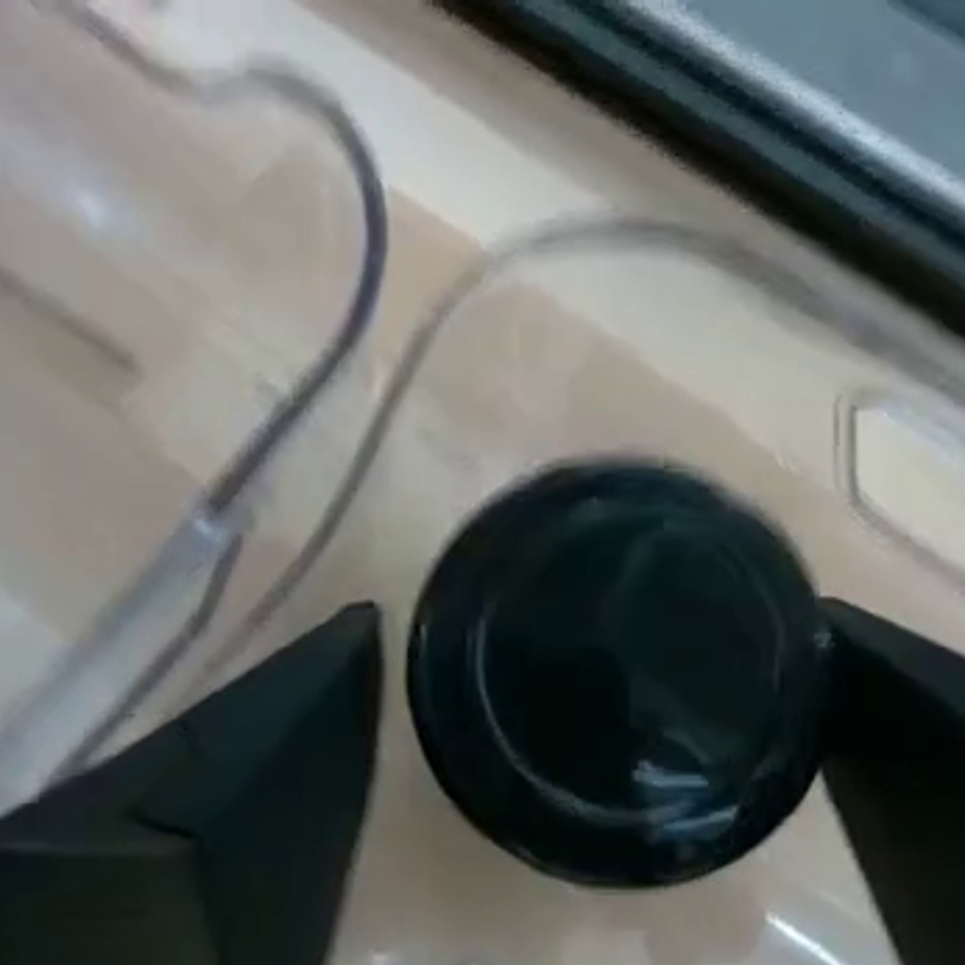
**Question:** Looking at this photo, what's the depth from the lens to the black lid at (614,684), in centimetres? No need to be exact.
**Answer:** 9 cm

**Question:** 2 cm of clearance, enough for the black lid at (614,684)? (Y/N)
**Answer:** N

